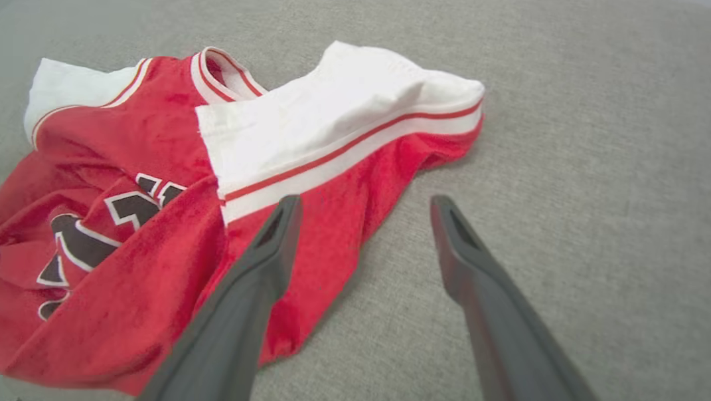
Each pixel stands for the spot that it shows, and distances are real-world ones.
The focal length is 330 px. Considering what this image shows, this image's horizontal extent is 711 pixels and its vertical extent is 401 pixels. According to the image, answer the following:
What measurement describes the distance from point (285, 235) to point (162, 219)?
0.346 feet

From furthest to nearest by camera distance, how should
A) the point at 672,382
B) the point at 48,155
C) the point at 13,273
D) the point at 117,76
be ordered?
the point at 117,76, the point at 48,155, the point at 13,273, the point at 672,382

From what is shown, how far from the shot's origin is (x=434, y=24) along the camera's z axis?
25.4cm

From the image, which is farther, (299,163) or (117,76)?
(117,76)

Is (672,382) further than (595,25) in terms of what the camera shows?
No

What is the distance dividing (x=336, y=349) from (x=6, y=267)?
191mm

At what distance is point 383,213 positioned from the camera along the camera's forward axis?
0.603 ft

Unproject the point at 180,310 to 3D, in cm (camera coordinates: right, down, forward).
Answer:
(-8.1, 5.1, 15.2)

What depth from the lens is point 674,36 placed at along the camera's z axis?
22.4 centimetres

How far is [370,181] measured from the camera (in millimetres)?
175

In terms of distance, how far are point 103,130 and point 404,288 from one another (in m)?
0.200

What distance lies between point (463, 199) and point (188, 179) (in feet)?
0.514

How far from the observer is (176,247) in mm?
160

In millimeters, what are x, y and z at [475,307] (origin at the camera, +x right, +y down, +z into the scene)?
(28, 25, 75)

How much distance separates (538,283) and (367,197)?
3.81 inches

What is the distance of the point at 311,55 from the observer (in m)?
0.253

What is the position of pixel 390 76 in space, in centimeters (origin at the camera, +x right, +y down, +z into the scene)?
(1.8, -6.4, 16.4)

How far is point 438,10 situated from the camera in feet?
0.864

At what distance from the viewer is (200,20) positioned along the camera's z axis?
0.980 ft

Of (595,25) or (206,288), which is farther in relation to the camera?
(595,25)

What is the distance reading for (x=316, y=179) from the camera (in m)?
0.161

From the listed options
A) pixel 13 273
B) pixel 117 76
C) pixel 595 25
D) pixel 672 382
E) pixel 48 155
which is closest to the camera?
pixel 672 382

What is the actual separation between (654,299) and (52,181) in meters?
0.351
